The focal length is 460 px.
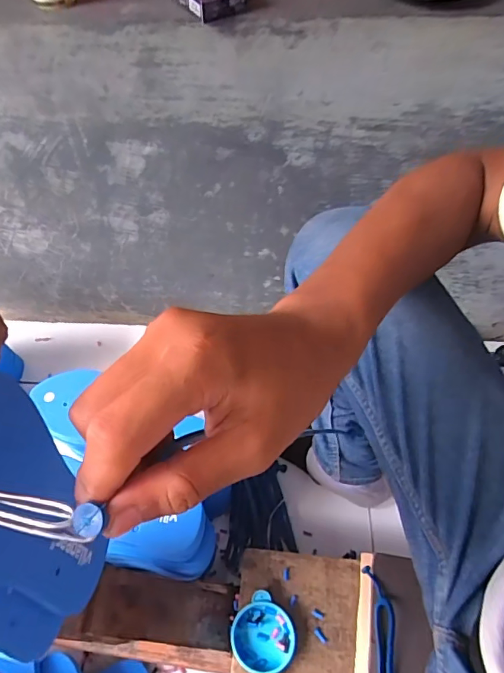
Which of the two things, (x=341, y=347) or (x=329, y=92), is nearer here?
(x=341, y=347)

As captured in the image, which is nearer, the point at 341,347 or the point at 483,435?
the point at 341,347

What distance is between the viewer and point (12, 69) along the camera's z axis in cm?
50.9

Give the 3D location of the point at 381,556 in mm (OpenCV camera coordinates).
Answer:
(155, 267, 556)

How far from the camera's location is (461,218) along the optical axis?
0.325 metres

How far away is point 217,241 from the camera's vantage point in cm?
70.8

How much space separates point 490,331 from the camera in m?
0.826

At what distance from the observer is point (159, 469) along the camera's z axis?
163 mm

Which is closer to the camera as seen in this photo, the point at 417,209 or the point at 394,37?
the point at 417,209

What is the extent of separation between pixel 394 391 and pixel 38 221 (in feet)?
1.906

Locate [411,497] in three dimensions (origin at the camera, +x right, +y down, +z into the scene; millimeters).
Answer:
(149, 152, 438)

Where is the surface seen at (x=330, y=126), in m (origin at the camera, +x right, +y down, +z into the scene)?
(0.090, -0.243, 0.550)

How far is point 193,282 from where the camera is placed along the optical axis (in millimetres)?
800

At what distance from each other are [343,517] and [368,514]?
3.7 centimetres

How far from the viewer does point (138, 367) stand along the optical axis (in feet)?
0.551

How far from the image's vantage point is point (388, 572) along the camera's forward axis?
0.546 metres

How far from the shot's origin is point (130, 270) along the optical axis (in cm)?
77.7

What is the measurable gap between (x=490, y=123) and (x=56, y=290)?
697 mm

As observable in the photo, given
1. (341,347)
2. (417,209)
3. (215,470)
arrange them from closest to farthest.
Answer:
(215,470) < (341,347) < (417,209)

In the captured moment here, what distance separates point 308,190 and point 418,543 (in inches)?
17.47

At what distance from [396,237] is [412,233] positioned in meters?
0.013

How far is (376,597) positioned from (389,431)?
232mm

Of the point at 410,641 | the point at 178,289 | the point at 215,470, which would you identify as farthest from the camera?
the point at 178,289
